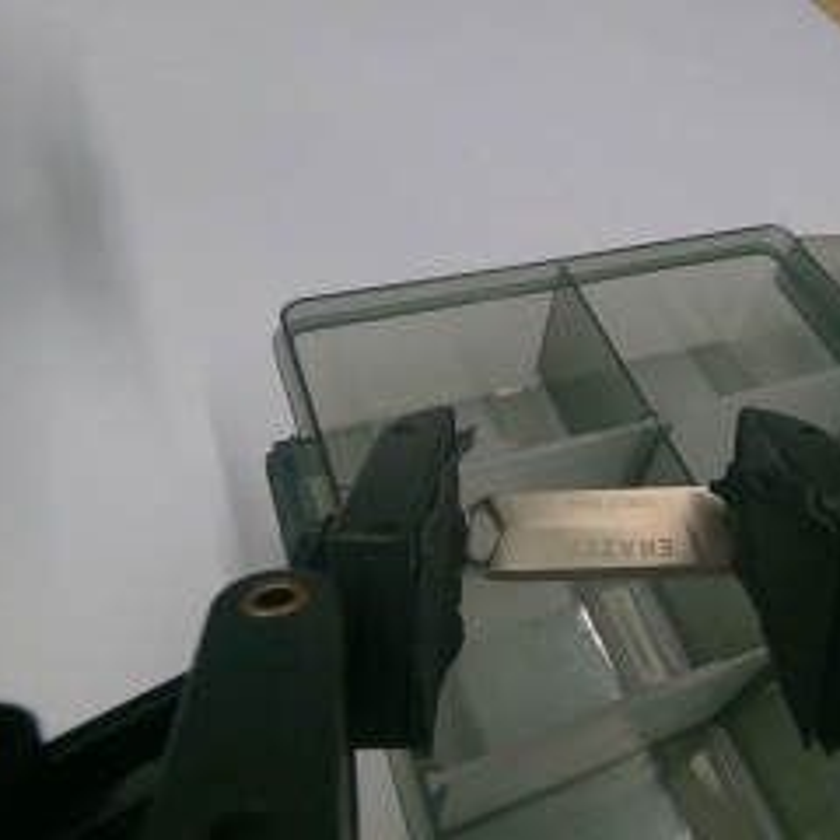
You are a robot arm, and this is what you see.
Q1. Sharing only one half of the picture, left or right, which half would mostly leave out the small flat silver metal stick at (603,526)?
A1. Left

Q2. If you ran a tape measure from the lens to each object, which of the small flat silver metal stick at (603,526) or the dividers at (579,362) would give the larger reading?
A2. The dividers

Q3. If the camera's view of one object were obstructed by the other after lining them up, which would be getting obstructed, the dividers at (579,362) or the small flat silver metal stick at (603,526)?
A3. The dividers

